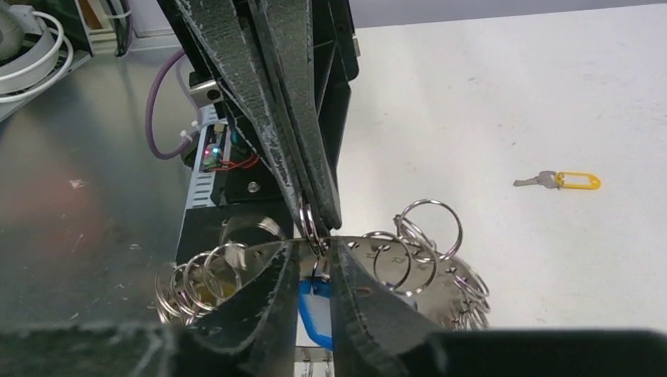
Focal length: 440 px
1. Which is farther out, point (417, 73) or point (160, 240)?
point (417, 73)
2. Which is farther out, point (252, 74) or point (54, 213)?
point (54, 213)
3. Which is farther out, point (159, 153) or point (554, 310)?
point (159, 153)
